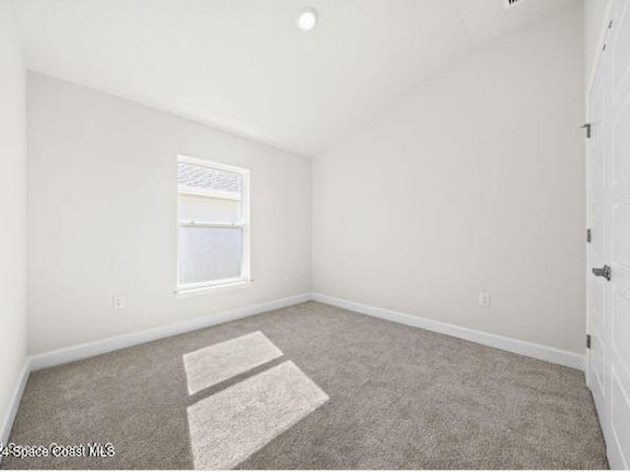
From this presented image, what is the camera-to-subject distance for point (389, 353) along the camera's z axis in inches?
101

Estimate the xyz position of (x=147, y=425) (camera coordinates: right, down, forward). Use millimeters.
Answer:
(-962, 1087, 1588)

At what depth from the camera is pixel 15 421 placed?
161cm

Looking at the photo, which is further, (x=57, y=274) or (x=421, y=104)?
(x=421, y=104)

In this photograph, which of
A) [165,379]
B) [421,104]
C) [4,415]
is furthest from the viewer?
[421,104]

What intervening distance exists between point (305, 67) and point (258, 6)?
0.70 meters

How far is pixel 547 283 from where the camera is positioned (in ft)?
7.94

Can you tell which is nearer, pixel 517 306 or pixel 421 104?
pixel 517 306

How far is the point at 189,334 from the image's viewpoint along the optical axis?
2.99 metres

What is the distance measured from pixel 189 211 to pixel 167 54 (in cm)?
157

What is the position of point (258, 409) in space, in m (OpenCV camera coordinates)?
(-0.35, 1.09, 1.74)

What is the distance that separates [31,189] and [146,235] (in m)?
0.89

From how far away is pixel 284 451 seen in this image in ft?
4.59

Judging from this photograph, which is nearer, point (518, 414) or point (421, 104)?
point (518, 414)

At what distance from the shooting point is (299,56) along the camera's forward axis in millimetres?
2541

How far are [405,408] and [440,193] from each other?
7.16ft

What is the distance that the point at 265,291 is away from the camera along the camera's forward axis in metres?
3.91

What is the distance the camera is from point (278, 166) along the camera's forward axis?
4.03 metres

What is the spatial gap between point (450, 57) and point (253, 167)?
257 cm

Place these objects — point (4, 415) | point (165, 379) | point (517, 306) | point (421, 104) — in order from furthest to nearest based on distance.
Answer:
point (421, 104) > point (517, 306) > point (165, 379) > point (4, 415)

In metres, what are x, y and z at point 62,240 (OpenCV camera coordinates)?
(-2.12, 0.04, 2.33)

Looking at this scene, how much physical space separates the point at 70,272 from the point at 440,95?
3.99 meters

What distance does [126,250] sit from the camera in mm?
2668
